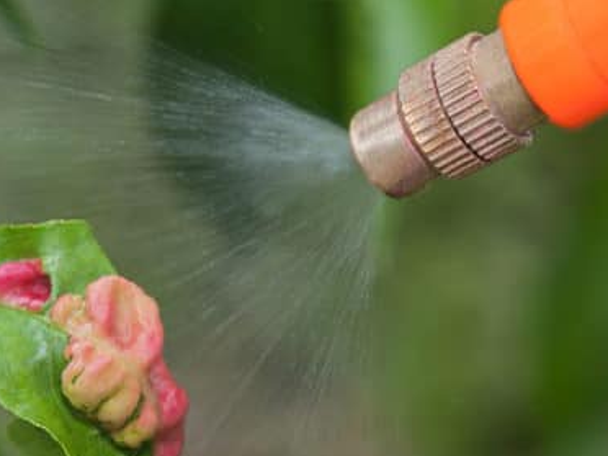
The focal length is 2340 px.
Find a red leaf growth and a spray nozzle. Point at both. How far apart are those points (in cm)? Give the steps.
Red leaf growth: pixel (121, 366), depth ~ 28.8 cm
Spray nozzle: pixel (445, 116), depth ~ 30.4 cm
Difference in the image plane ~ 5.3 cm
Depth difference = 30.4 - 28.8 = 1.6 cm
Distance = sqrt(difference in the image plane**2 + depth difference**2) = sqrt(5.3**2 + 1.6**2) = 5.5 cm
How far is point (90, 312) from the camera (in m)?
0.294
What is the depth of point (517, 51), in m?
0.306
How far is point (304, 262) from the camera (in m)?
0.351
